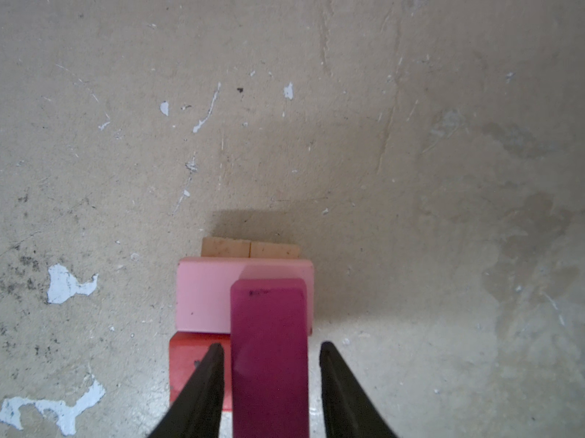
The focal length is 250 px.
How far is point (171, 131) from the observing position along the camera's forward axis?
0.136m

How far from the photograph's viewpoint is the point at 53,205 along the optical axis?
0.431 ft

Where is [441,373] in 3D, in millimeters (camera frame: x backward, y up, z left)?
(-139, -77, -78)

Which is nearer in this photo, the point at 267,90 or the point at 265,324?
the point at 265,324

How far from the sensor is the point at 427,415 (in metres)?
0.138

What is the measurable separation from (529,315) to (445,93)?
119mm

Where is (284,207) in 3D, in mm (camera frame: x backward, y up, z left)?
(-137, 6, 5)

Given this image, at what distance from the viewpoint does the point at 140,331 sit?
0.433ft

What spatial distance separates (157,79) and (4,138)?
9.8cm

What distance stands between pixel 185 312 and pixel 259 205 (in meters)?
0.062

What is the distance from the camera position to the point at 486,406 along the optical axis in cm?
14.0

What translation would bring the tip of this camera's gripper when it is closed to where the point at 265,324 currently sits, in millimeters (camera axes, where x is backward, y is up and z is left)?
(2, 13, 1)

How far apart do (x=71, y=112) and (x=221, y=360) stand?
0.510ft

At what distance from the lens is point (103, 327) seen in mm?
131

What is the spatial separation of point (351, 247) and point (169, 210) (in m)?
0.103

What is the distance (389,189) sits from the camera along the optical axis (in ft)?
0.461

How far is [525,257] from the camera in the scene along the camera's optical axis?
0.468ft

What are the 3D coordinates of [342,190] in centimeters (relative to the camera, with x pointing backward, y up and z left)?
(-13.9, 1.5, -2.7)

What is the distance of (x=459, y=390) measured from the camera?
0.139 m

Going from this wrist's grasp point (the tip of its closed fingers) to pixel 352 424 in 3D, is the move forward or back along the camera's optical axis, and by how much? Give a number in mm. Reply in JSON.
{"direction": "back", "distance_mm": 33}

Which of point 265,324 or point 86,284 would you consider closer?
point 265,324

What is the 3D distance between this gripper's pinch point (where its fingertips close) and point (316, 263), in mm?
56

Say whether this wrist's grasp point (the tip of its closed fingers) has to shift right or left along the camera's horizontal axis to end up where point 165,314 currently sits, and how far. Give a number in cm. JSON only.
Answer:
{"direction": "left", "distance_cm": 6.1}

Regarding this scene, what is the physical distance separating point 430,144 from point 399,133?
0.70 inches
